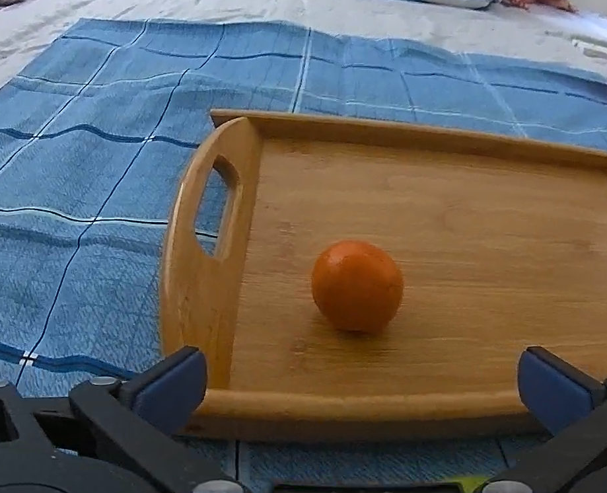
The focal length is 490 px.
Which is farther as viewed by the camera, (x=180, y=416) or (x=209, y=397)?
(x=209, y=397)

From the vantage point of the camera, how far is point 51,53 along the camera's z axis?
0.489m

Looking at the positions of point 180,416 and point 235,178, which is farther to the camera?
point 235,178

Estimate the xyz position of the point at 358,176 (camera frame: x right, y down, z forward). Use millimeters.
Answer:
(38, -49, 340)

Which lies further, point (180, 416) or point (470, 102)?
point (470, 102)

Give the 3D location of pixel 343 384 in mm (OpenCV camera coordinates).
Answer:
(17, 60, 209)

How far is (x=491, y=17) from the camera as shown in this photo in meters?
0.957

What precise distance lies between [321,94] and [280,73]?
6.4 centimetres

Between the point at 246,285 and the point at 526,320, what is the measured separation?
0.489 feet

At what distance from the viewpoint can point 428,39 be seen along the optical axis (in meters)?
0.708

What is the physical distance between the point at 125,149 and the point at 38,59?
0.246m

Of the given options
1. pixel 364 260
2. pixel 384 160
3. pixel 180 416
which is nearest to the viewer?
pixel 180 416

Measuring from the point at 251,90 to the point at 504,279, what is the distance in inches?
10.91

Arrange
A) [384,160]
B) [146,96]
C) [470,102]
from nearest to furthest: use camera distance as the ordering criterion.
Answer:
1. [384,160]
2. [146,96]
3. [470,102]

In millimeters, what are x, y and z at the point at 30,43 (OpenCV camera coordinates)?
(-415, -290, 605)

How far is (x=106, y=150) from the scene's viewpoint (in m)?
0.356

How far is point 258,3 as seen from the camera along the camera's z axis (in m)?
0.837

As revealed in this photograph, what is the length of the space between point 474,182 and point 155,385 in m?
0.297

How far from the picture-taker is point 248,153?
1.108 ft

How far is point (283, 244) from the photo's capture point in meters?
0.277

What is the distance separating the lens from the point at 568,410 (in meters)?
0.099

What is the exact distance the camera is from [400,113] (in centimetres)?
44.0

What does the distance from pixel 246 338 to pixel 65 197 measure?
173mm
